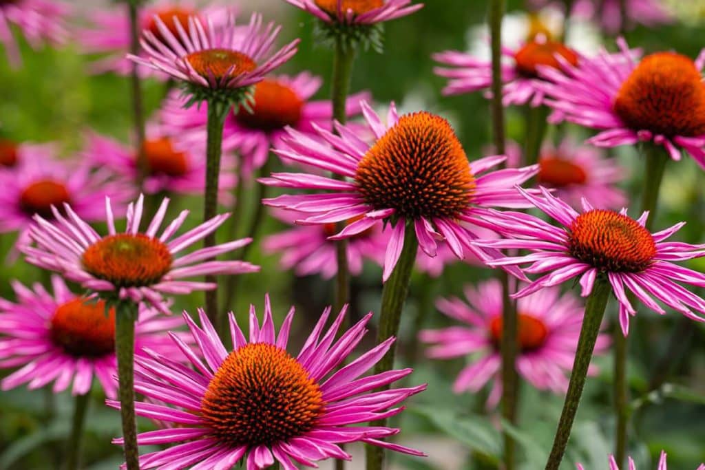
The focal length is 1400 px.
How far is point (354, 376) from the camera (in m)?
0.411
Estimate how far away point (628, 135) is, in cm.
51.6
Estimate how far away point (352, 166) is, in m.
0.448
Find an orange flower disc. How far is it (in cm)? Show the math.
Position in the image: (260, 398)
Endpoints: (201, 404), (321, 391)
Span in pixels = sqrt((321 - 201)^2 + (404 - 391)^2) = 121 px
Actual span: about 3.5 cm
Distance from the camera = focal length * actual span / span in pixels = 1400 * 3.5 / 121 = 40.5 cm
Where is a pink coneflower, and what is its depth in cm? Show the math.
Position in the image: (397, 182)
Endpoints: (264, 179), (524, 201)
Span in pixels = sqrt((524 - 264)^2 + (201 - 179)^2) = 261 px
Actual span: about 8.3 cm
Distance from the camera = focal length * actual span / span in pixels = 1400 * 8.3 / 261 = 44.5 cm
